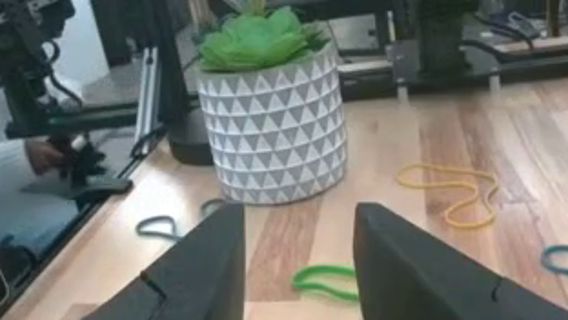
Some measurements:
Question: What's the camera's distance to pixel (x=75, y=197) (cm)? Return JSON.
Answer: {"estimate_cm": 64.0}

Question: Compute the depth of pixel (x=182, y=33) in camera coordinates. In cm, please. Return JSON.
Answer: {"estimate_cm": 79.7}

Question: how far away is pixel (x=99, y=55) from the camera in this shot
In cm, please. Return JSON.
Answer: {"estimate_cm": 409.7}

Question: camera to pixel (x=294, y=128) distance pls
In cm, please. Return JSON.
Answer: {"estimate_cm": 51.4}

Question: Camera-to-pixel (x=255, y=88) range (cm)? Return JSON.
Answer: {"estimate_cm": 49.8}

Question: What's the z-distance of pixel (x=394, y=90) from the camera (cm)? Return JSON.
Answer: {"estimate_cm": 76.4}

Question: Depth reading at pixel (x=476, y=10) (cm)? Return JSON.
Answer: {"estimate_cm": 70.2}

